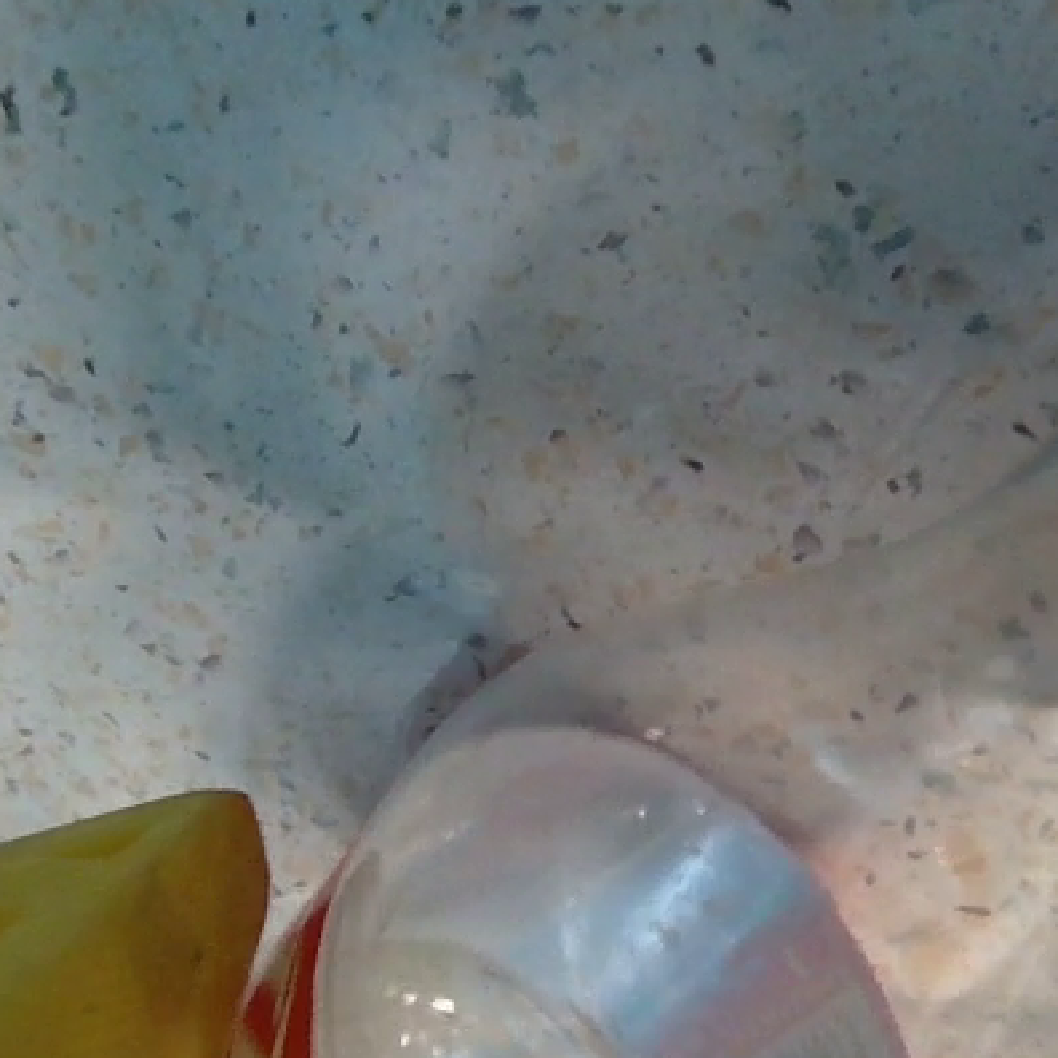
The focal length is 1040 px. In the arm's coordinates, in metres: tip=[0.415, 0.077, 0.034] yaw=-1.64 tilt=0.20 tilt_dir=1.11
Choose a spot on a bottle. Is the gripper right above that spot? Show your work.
Bottle: at (581, 957)
Spot straight below the gripper: (713, 712)
Gap right in the picture ≈ -0.011 m
Gap up in the picture ≈ -0.020 m
Picture right, in the arm's axes = (cos(yaw), sin(yaw)) = (cos(-1.64), sin(-1.64)) = (-0.069, -0.998)
Picture up, in the arm's axes = (-sin(yaw), cos(yaw)) = (0.998, -0.069)
Move = gap right × picture right + gap up × picture up = -0.011 × (-0.069, -0.998) + (-0.020) × (0.998, -0.069) = (-0.019, 0.012) m
Target = tip + move = (0.415, 0.077) + (-0.019, 0.012) = (0.396, 0.089) m
Distance to move = √((-0.019)² + 0.012²) = 0.022 m
Lined up (within 0.02 m)? 0.022 ≥ 0.02, so no
